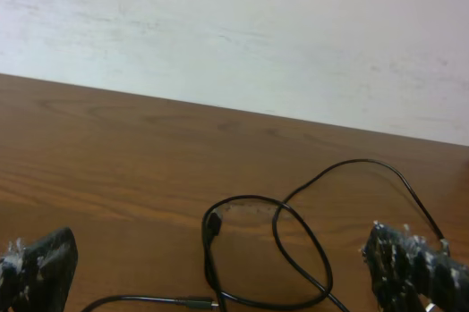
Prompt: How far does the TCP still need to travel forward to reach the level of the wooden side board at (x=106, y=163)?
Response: around 28.6 cm

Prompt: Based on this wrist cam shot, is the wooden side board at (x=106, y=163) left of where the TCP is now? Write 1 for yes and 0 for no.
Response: 1

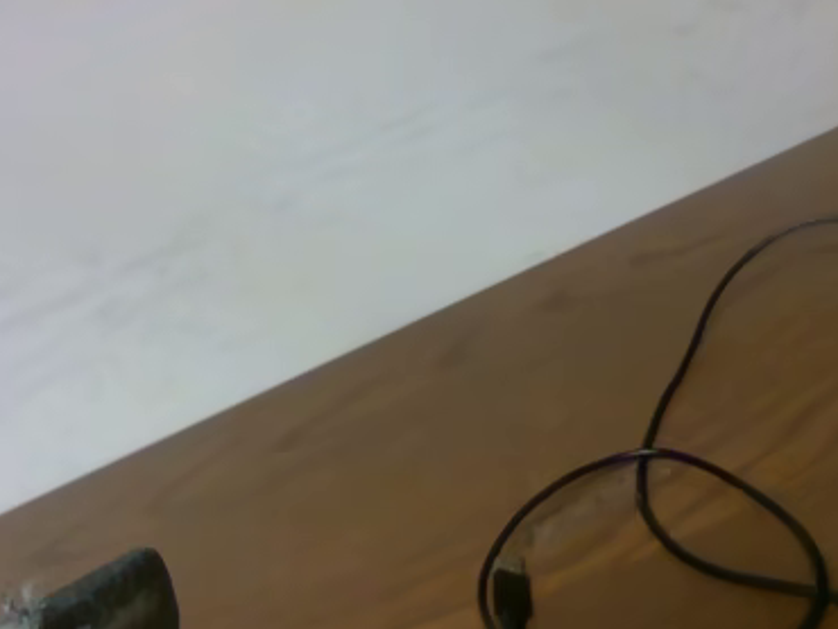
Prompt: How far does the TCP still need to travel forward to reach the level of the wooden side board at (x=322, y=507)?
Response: around 29.5 cm

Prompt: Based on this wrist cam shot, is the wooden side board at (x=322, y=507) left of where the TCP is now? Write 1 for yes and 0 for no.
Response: 1

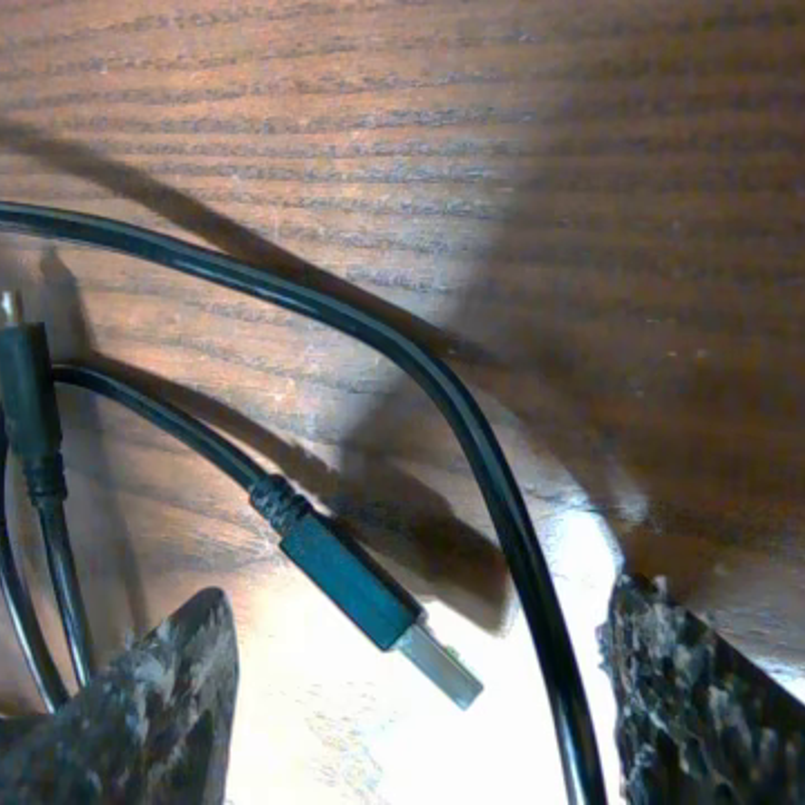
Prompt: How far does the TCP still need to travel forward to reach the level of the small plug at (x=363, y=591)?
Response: around 1.0 cm

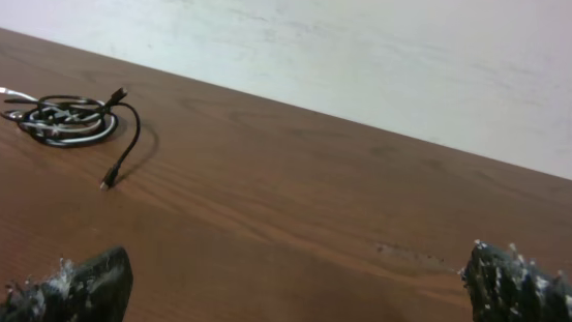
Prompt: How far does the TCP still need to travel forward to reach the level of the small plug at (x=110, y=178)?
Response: around 25.0 cm

